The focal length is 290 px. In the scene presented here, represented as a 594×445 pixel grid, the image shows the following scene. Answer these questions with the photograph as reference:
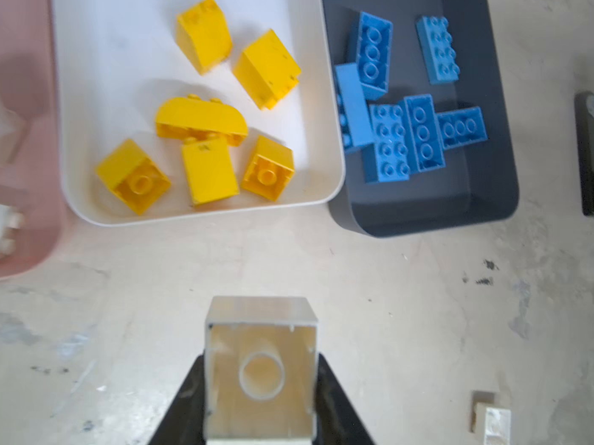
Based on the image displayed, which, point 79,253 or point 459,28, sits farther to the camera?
point 459,28

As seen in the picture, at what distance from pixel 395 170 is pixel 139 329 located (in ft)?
0.78

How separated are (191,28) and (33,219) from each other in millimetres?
163

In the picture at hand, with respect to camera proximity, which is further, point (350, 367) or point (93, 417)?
point (350, 367)

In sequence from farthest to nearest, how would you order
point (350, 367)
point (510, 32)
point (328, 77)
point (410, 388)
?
point (510, 32) > point (410, 388) > point (350, 367) > point (328, 77)

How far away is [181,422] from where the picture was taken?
0.215ft

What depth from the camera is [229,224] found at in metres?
0.22

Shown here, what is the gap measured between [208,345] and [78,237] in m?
0.16

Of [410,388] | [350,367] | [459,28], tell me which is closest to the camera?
[350,367]

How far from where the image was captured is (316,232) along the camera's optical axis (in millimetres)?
255

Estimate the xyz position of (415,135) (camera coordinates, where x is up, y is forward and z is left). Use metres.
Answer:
(0.076, 0.272, -0.105)

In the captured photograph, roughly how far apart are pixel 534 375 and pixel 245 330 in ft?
1.32

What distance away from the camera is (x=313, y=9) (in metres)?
0.22

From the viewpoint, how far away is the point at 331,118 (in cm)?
22.2

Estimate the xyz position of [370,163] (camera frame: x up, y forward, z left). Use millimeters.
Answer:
(50, 264, -63)

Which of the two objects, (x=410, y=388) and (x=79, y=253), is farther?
(x=410, y=388)

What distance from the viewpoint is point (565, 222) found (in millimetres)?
394

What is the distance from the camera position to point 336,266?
10.30 inches

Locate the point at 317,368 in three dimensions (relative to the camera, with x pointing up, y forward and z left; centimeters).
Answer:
(-3.9, 8.7, -0.5)

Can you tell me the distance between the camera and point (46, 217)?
0.558 ft

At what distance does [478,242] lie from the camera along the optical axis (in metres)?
0.33

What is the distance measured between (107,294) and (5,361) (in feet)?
0.22

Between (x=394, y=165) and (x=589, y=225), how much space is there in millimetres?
317
